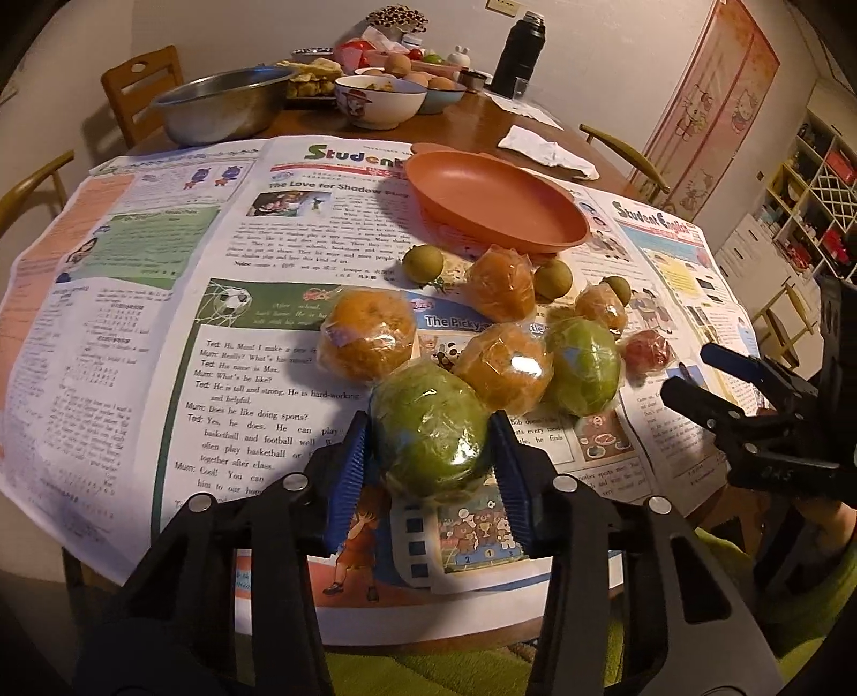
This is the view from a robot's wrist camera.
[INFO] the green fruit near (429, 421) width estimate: 39 millimeters.
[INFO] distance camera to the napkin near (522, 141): 431 millimeters.
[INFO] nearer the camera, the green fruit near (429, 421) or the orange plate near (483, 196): The green fruit.
